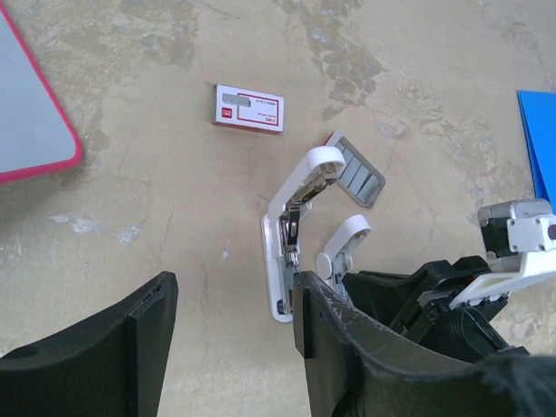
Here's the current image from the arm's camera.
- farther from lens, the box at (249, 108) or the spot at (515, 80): The spot at (515, 80)
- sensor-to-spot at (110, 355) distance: 75mm
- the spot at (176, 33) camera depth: 366mm
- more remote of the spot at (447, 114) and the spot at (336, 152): The spot at (447, 114)
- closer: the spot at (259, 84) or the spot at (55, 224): The spot at (55, 224)
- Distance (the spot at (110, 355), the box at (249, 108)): 321mm
